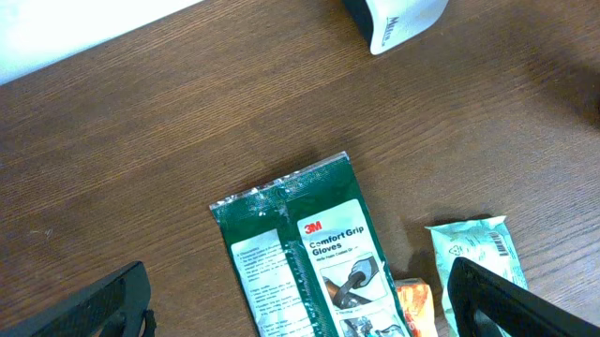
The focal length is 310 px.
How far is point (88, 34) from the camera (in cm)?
31.9
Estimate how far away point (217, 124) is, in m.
0.32
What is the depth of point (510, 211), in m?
0.31
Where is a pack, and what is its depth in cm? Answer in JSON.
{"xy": [311, 268], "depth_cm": 27.2}
